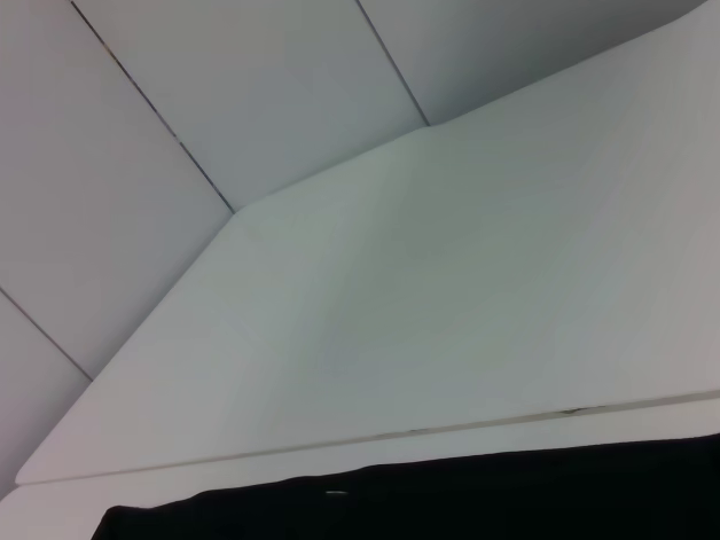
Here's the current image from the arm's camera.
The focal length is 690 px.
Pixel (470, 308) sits 56 centimetres from the camera.
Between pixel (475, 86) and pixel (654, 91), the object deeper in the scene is pixel (475, 86).
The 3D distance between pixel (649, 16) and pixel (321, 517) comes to 70 centimetres.
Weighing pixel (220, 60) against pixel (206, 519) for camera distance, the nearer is pixel (206, 519).
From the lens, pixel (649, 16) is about 83 centimetres away.
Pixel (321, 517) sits 46 centimetres from the camera.
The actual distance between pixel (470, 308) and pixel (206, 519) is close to 26 centimetres.
